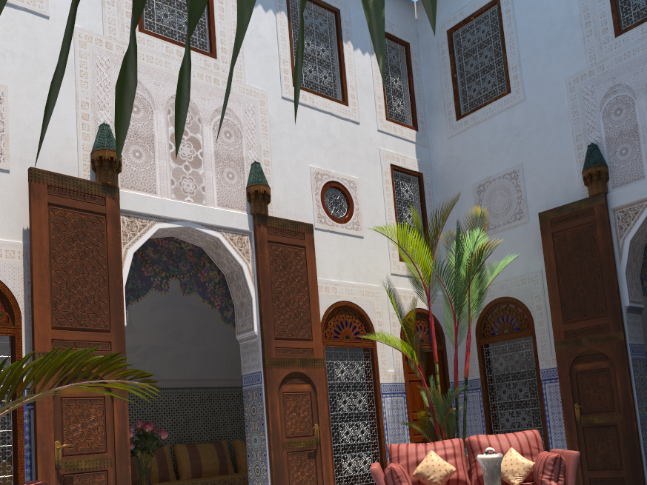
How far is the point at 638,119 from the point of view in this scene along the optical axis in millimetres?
5276

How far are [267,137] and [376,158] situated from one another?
4.15 ft

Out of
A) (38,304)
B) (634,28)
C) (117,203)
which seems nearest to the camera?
(38,304)

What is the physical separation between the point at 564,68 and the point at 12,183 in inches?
177

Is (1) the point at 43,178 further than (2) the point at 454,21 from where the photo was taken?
No

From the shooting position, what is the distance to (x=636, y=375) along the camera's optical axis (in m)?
4.95

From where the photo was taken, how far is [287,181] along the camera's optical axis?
219 inches

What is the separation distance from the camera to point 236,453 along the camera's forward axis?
22.6ft

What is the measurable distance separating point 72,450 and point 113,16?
119 inches

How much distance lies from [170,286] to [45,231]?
318cm

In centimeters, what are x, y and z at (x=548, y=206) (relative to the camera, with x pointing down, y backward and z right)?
(-31, -577, 197)

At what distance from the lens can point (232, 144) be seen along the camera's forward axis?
529cm

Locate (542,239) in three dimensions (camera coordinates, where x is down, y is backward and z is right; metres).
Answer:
(-0.02, -5.62, 1.88)

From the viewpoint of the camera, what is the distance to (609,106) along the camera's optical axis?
18.0 ft

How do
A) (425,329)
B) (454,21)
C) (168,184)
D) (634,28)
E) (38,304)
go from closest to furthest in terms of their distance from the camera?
(38,304), (168,184), (634,28), (425,329), (454,21)

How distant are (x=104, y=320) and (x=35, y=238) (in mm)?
625

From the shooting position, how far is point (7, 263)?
3940 millimetres

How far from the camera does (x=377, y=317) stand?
19.0 feet

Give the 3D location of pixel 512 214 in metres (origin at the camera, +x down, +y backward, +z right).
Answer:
(-0.25, -6.04, 1.73)

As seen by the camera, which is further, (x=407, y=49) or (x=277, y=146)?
(x=407, y=49)

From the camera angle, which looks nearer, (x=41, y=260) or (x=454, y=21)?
(x=41, y=260)

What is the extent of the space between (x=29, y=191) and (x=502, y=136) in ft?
13.6

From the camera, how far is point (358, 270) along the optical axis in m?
5.81
